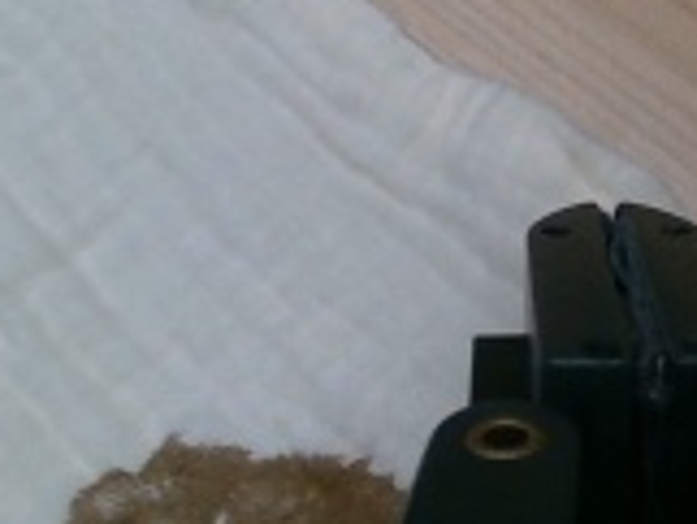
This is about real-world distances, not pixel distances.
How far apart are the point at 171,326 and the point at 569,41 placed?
0.249 ft

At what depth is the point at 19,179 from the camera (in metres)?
0.160

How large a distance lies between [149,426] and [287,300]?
0.025m

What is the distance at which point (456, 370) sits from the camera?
129mm

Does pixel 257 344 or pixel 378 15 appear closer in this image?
pixel 257 344

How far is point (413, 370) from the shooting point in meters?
0.131

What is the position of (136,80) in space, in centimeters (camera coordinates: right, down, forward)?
(-3.4, -3.1, 16.5)

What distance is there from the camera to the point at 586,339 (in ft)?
0.256

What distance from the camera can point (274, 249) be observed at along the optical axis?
144mm

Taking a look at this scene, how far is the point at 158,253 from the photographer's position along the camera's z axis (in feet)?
0.488

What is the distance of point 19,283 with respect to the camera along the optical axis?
152 millimetres

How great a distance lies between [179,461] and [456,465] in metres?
0.073

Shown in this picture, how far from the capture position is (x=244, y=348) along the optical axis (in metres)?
0.138

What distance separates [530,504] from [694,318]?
0.082 ft

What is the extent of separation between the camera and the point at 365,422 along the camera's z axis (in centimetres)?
13.0

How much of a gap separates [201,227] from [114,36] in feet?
0.142

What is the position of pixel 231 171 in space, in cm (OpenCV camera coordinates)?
(-1.7, -1.4, 15.2)

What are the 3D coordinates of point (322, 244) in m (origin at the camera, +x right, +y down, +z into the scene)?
(-0.003, -0.003, 0.143)
